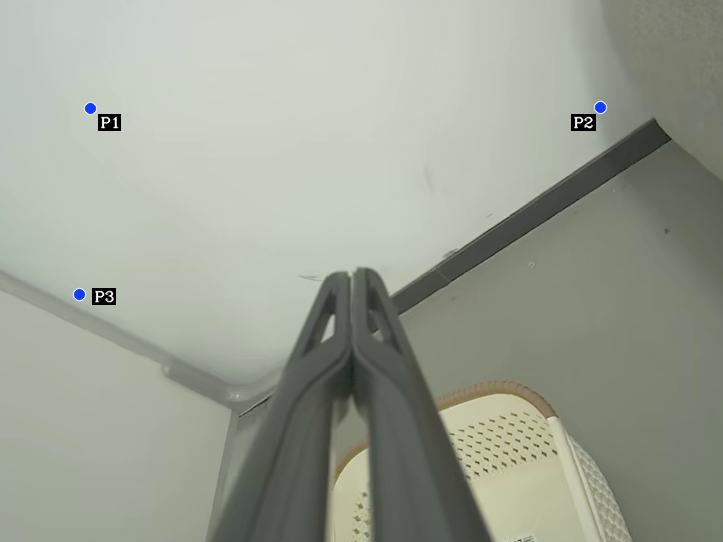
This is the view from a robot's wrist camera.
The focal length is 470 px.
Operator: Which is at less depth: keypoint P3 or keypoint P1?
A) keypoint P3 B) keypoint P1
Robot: B) keypoint P1
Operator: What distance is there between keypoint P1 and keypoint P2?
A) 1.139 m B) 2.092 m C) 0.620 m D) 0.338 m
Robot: C) 0.620 m
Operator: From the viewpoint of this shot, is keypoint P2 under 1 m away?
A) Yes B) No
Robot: A) Yes
